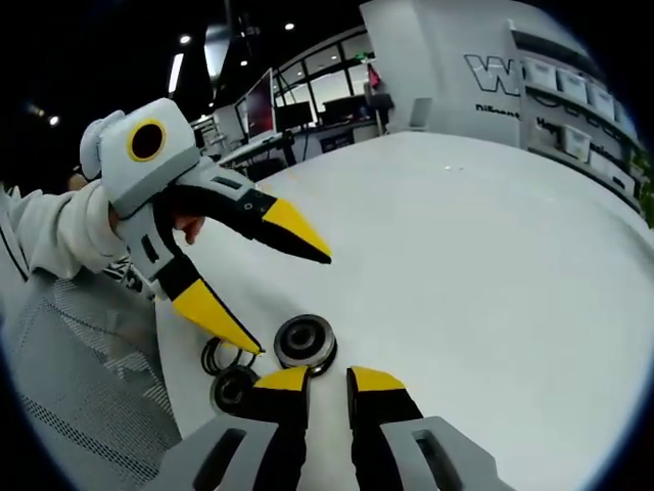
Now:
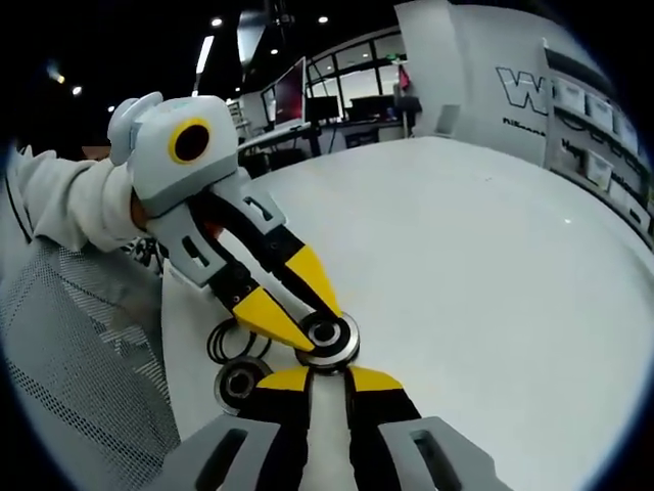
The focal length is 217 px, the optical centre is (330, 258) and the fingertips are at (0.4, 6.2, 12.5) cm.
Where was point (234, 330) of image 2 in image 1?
[223, 344]
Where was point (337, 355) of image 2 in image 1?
[314, 356]
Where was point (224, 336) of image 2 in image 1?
[215, 349]
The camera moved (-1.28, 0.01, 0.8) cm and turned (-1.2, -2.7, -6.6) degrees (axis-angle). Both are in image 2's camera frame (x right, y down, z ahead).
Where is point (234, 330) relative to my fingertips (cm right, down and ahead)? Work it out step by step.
Match in image 1: (223, 344)
Lens distortion: too large to triangulate
Depth by eye: about 16.0 cm
Right of the camera: about -7.9 cm
Down from the camera: about 6.0 cm
Offset = (right, down, depth) - fingertips = (-7.9, 6.0, 16.0) - (0.4, 6.2, 12.5) = (-8.3, -0.2, 3.5) cm
Between the fingers? no
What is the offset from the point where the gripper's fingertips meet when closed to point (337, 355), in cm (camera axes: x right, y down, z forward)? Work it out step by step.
Match in image 1: (314, 356)
Lens distortion: too large to triangulate
Depth by eye: about 11.7 cm
Right of the camera: about 0.4 cm
Down from the camera: about 5.6 cm
Offset = (right, down, depth) - fingertips = (0.4, 5.6, 11.7) - (0.4, 6.2, 12.5) = (0.0, -0.6, -0.8) cm
Between the fingers? yes
